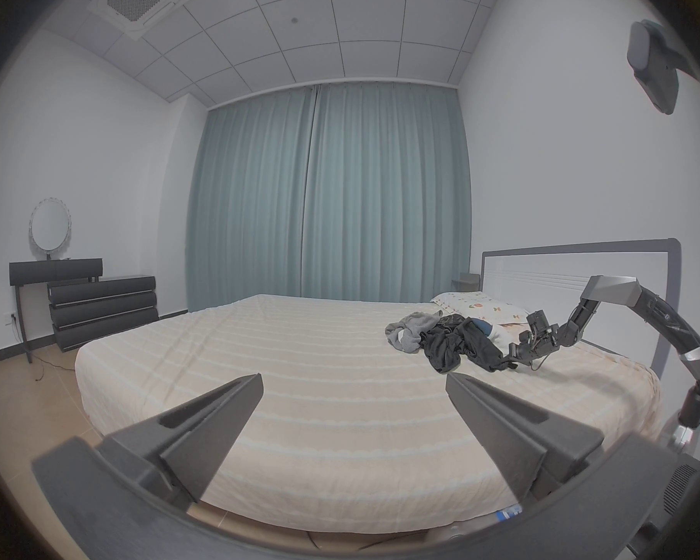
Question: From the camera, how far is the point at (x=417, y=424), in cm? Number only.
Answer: 33.5

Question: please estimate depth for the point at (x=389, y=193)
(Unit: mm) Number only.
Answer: 1854

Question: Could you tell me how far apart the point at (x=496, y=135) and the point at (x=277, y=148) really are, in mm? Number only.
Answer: 2163

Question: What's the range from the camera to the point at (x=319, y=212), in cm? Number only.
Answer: 193.5

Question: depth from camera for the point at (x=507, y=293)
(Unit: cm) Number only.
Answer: 116.6

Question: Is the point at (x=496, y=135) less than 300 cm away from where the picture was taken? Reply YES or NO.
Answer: YES

